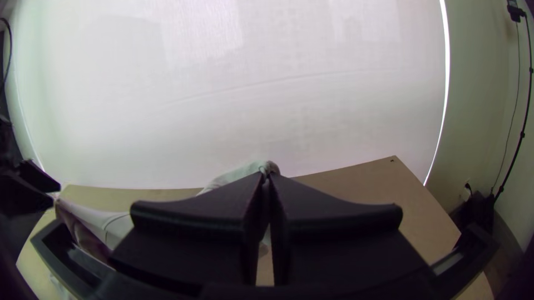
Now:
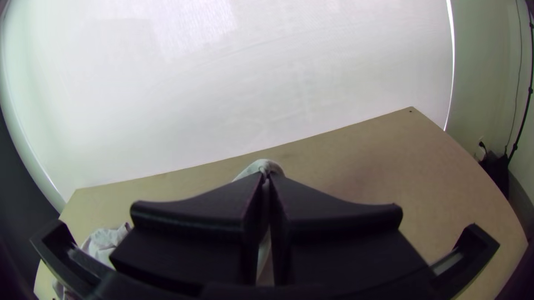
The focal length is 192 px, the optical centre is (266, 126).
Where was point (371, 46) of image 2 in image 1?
[364, 98]
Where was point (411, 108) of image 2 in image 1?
[394, 157]
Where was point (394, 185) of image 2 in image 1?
hidden
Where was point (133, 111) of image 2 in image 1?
[137, 128]
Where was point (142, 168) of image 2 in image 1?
[138, 180]
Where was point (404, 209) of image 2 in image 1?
hidden
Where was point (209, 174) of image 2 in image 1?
hidden
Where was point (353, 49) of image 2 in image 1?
[346, 100]
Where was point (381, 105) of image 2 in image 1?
[367, 152]
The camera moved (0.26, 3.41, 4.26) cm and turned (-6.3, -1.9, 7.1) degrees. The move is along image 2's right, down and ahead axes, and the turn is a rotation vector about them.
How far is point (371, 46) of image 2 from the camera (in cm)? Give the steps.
Match in image 1: (364, 98)
Lens distortion: too large to triangulate
Estimated depth ~ 33.5 cm
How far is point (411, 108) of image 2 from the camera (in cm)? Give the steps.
Match in image 1: (394, 157)
Lens distortion: too large to triangulate
Estimated depth ~ 34.4 cm
